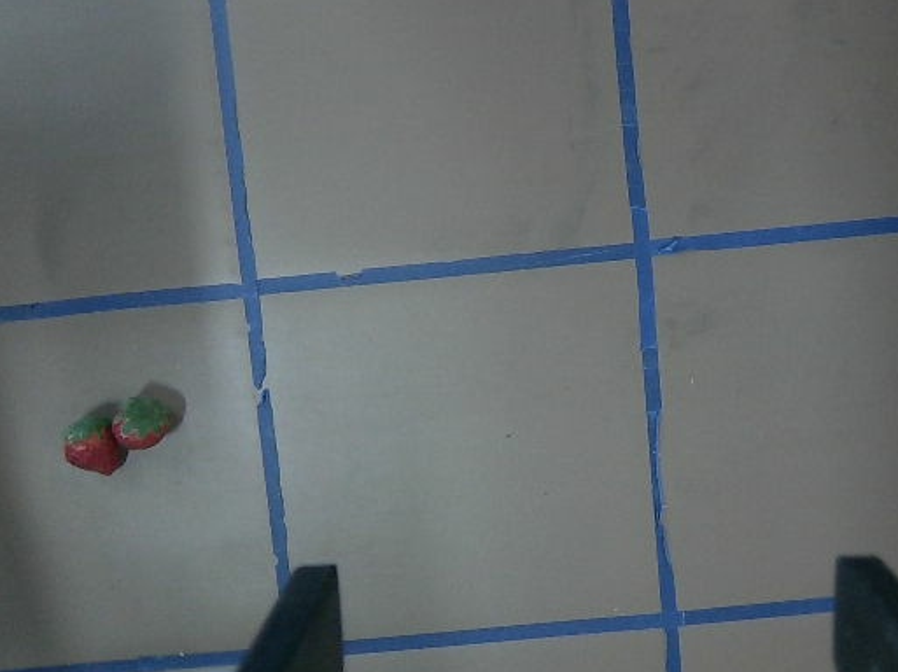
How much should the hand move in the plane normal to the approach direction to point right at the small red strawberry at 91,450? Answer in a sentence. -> Move 273 mm to the left and 74 mm down.
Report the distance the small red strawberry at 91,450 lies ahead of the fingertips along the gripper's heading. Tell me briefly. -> Around 317 mm forward.
